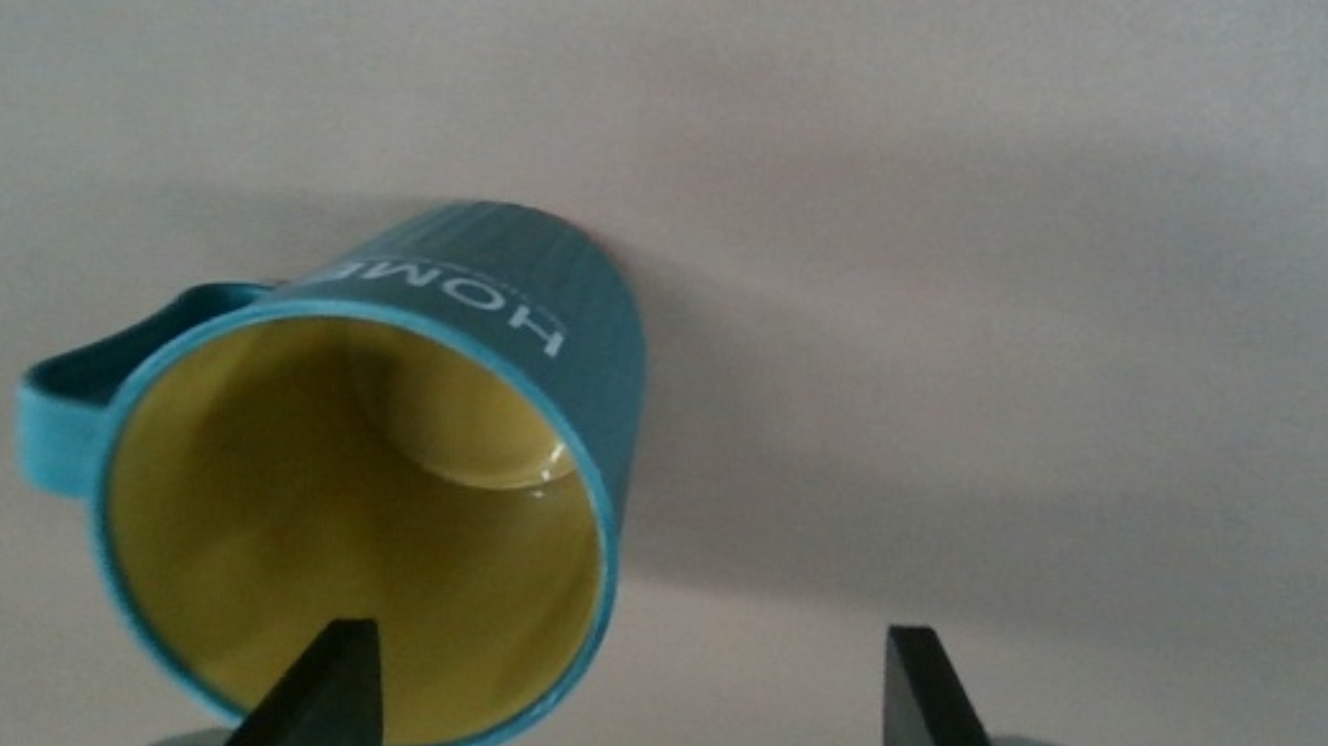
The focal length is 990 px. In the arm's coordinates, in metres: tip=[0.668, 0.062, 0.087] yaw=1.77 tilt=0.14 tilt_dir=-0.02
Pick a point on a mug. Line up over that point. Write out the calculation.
Mug: pixel (381, 484)
Where the gripper would land: (670, 446)
Gap right in the picture ≈ -0.068 m
Gap up in the picture ≈ -0.002 m
Picture right, in the arm's axes = (cos(yaw), sin(yaw)) = (cos(1.77), sin(1.77)) = (-0.198, 0.980)
Picture up, in the arm's axes = (-sin(yaw), cos(yaw)) = (-0.980, -0.198)
Move = gap right * picture right + gap up * picture up = -0.068 * (-0.198, 0.980) + (-0.002) * (-0.980, -0.198) = (0.015, -0.066) m
Target = tip + move = (0.668, 0.062) + (0.015, -0.066) = (0.683, -0.004) m
Distance to move = sqrt(0.015^2 + (-0.066)^2) = 0.068 m
Lined up already (within 0.02 m)? 0.068 >= 0.02, so no
